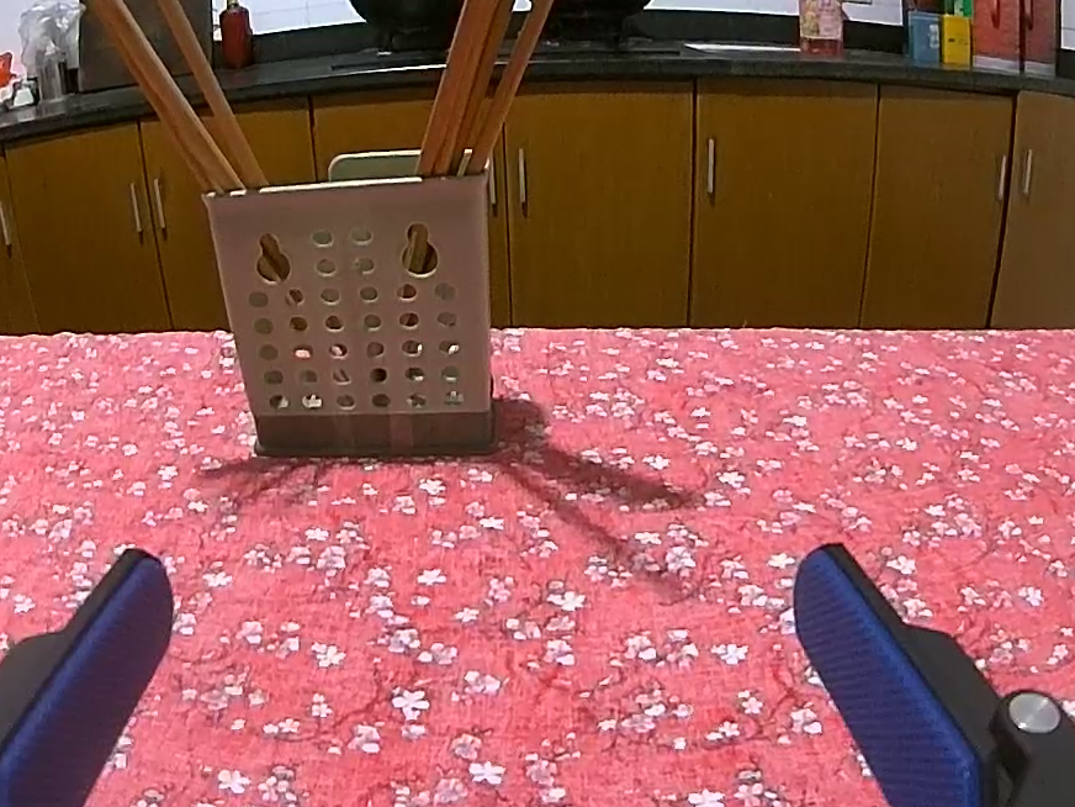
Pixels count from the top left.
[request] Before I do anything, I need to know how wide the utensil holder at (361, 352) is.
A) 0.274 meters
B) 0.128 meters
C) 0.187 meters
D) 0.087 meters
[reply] B
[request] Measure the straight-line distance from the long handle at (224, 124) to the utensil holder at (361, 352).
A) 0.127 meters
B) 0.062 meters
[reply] A
